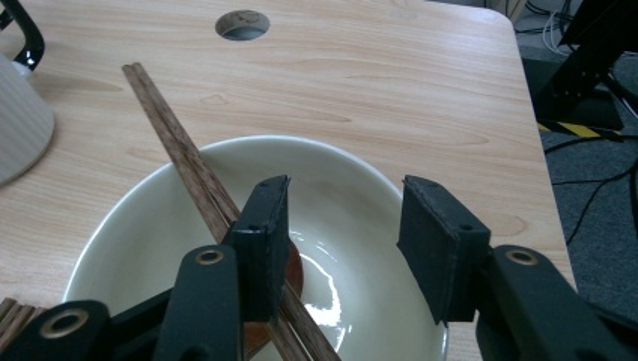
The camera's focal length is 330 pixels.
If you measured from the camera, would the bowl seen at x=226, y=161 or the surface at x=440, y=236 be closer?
The surface at x=440, y=236
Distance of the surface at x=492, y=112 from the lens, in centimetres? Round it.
25 cm
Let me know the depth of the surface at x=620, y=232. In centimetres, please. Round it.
86 cm
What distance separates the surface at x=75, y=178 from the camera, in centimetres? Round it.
20 cm
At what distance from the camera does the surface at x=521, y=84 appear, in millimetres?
263 mm
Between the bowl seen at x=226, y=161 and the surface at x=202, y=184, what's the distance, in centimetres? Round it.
4 cm
